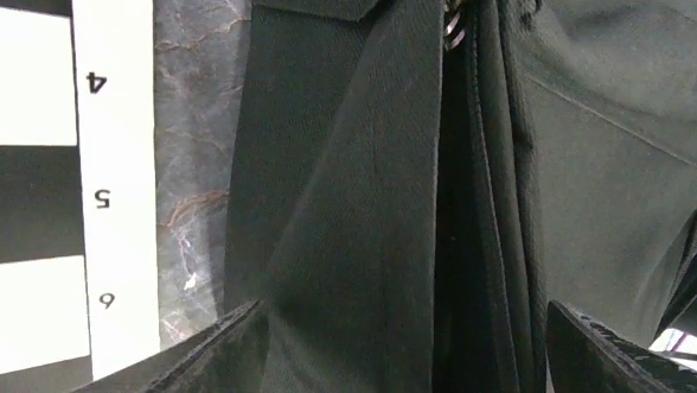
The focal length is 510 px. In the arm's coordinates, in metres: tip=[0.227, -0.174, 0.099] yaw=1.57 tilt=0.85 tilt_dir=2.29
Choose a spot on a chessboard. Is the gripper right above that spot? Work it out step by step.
Chessboard: pixel (26, 305)
Where the gripper would land: (407, 309)
Offset right in the image: about -0.084 m
Offset up in the image: about -0.005 m
Image right, in the arm's axes = (cos(yaw), sin(yaw)) = (cos(1.57), sin(1.57)) = (0.001, 1.000)
Image up, in the arm's axes = (-sin(yaw), cos(yaw)) = (-1.000, 0.001)
Move = offset right * image right + offset up * image up = -0.084 * (0.001, 1.000) + (-0.005) * (-1.000, 0.001) = (0.005, -0.084) m
Target = tip + move = (0.227, -0.174) + (0.005, -0.084) = (0.232, -0.258) m
Length of the move = sqrt(0.005^2 + (-0.084)^2) = 0.084 m
Lined up (within 0.02 m)? 0.084 >= 0.02, so no
